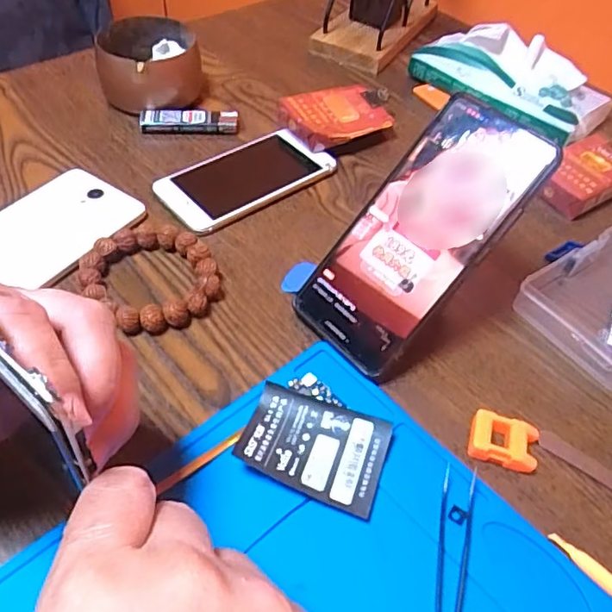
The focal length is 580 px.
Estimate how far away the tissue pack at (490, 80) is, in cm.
53.1
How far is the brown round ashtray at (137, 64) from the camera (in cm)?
50.2
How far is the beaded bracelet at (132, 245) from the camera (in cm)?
36.9
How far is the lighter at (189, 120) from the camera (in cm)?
48.2
